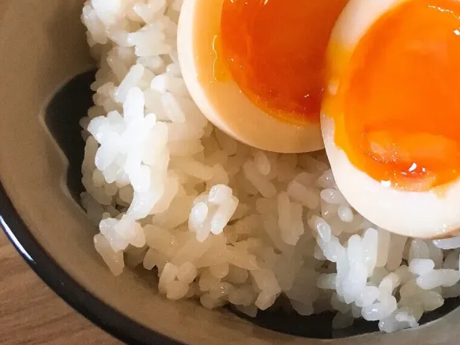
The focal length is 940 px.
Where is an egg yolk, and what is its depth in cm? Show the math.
Position in the image: (421, 92)
Opposite edges: (385, 183), (458, 1)
Apparent size = √((458 − 385)² + (183 − 1)²) = 196 px
True size ≈ 3.4 cm
Depth = focal length × true size / apparent size = 940 × 3.4 / 196 = 16.3 cm
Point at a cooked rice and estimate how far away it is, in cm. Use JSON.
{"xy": [291, 197], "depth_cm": 17.3}
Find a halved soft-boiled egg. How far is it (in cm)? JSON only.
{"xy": [435, 85], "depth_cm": 16.4}
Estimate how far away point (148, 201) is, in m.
0.162
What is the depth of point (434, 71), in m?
0.165
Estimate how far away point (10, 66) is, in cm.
16.2
